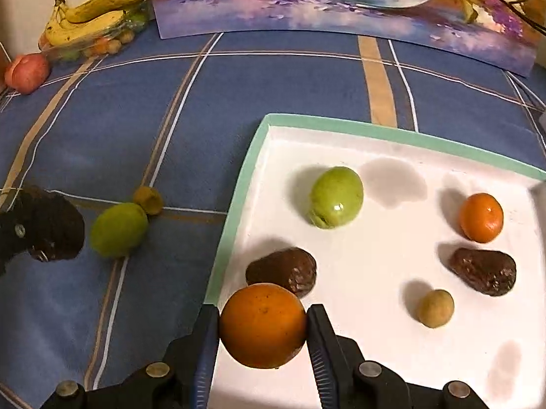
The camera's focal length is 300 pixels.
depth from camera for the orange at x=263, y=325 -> 10.7 cm
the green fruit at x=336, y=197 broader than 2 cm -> Yes
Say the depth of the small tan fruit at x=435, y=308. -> 16.7 cm
